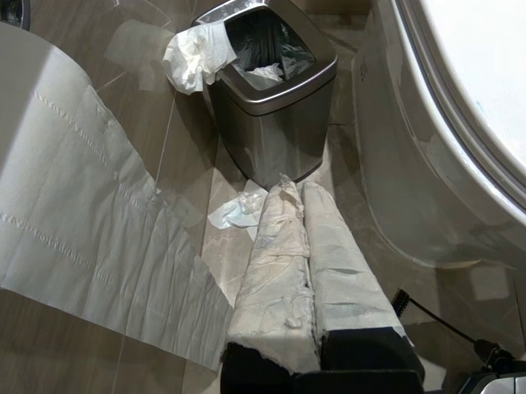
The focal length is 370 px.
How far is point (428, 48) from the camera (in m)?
0.362
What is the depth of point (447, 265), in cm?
68.4
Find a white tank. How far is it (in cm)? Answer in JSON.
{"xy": [490, 78], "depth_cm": 32.6}
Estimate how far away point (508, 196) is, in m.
0.311
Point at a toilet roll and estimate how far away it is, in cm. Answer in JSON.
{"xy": [36, 215], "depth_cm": 15.0}
